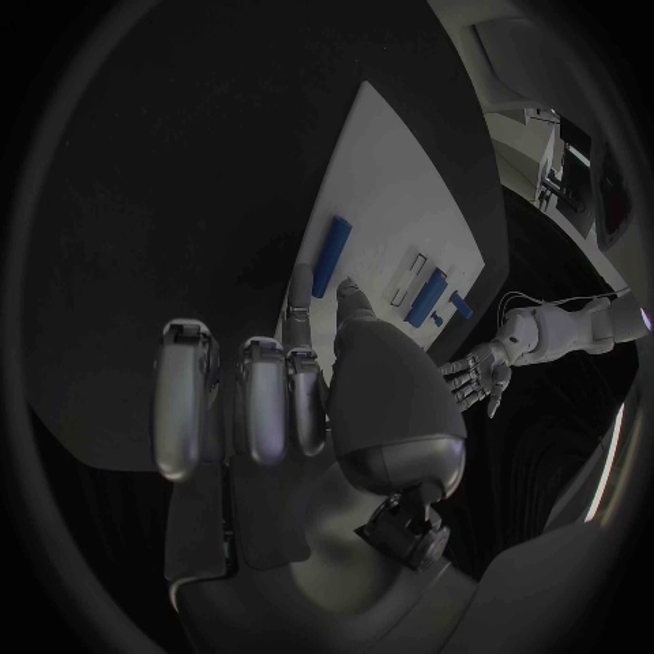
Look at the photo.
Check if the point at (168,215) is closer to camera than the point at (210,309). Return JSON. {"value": true}
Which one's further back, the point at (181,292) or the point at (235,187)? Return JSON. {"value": "point at (181,292)"}
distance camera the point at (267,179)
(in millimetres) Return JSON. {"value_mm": 106}
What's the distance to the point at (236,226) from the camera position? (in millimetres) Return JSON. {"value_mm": 115}
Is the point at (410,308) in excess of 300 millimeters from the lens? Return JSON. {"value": false}
